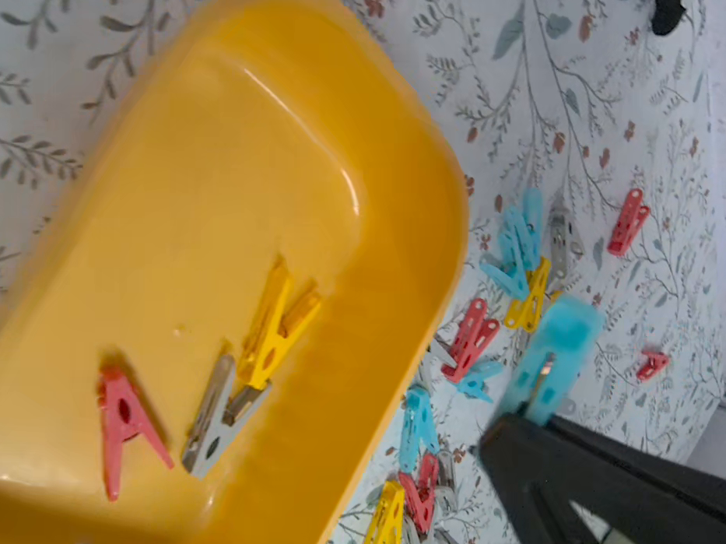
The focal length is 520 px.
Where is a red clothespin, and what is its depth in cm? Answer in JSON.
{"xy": [636, 210], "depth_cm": 47.6}
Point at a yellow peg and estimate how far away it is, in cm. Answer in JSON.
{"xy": [382, 534], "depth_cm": 35.8}
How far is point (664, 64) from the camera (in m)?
0.456
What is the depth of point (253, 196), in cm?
23.9
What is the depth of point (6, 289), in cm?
19.1
